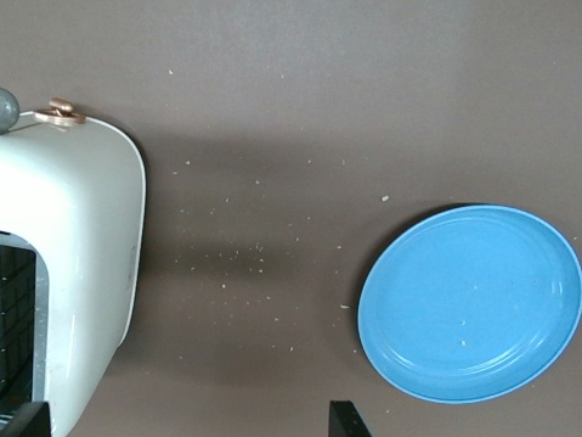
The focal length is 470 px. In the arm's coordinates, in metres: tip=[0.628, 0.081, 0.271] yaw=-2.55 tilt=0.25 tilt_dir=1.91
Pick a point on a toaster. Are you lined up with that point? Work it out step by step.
Toaster: at (58, 252)
Going straight down, the gripper lands at: (229, 200)
Error right in the image ≈ -0.093 m
Error up in the image ≈ 0.013 m (measured in the arm's xy plane; from this camera angle, the point appears below the landing spot)
Image right, in the arm's axes = (cos(yaw), sin(yaw)) = (cos(-2.55), sin(-2.55)) = (-0.830, -0.558)
Image up, in the arm's axes = (-sin(yaw), cos(yaw)) = (0.558, -0.830)
Move = error right × image right + error up × image up = -0.093 × (-0.830, -0.558) + 0.013 × (0.558, -0.830) = (0.084, 0.041) m
Goal = tip + move = (0.628, 0.081) + (0.084, 0.041) = (0.712, 0.122) m
Distance to move = √(0.084² + 0.041²) = 0.093 m
Lined up (within 0.02 m)? 0.093 ≥ 0.02, so no
